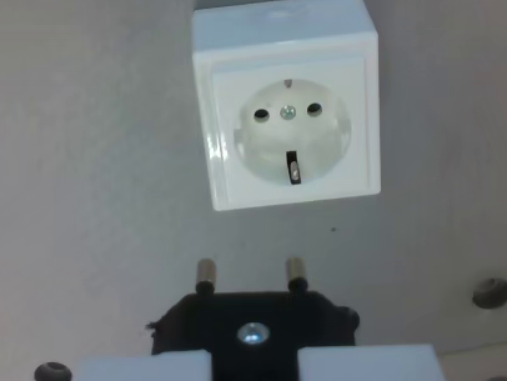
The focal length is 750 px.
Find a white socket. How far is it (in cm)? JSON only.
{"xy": [285, 69], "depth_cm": 24.6}
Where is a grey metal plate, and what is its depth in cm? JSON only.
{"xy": [24, 212], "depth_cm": 32.5}
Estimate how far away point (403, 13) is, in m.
0.291
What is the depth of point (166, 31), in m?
0.291
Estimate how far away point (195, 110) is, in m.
0.306
